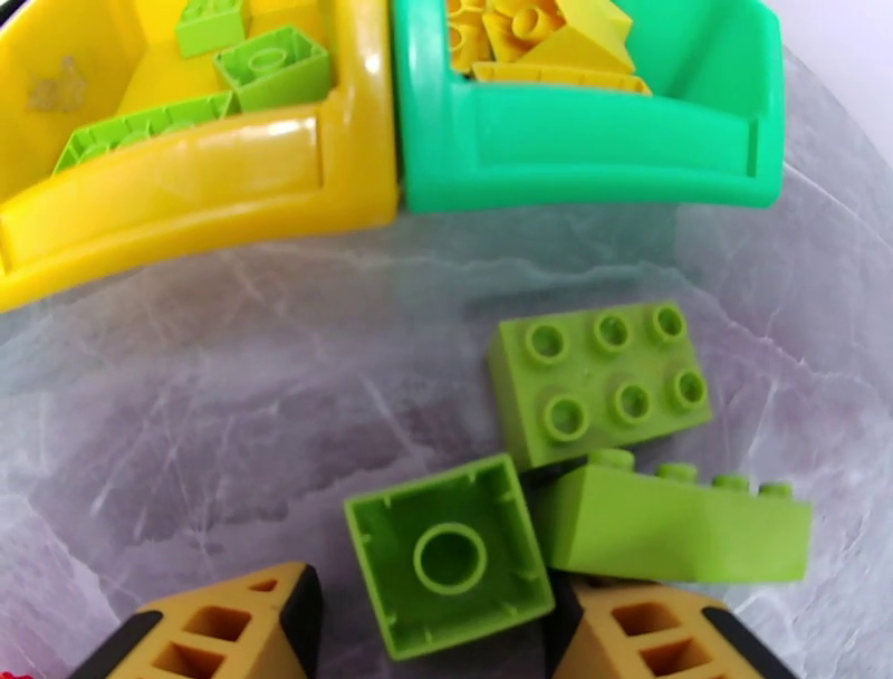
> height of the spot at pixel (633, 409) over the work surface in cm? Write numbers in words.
Two centimetres
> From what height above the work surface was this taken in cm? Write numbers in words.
Eleven centimetres
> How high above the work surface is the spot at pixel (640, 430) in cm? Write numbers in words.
Two centimetres
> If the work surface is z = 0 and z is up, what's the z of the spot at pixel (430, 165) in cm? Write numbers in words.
Four centimetres
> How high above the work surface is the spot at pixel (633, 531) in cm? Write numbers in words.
Three centimetres
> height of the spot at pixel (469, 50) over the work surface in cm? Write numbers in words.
Two centimetres
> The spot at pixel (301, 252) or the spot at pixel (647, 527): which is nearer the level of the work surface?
The spot at pixel (301, 252)
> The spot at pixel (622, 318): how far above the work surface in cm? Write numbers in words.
Two centimetres
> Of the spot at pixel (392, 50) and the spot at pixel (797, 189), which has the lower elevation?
The spot at pixel (797, 189)
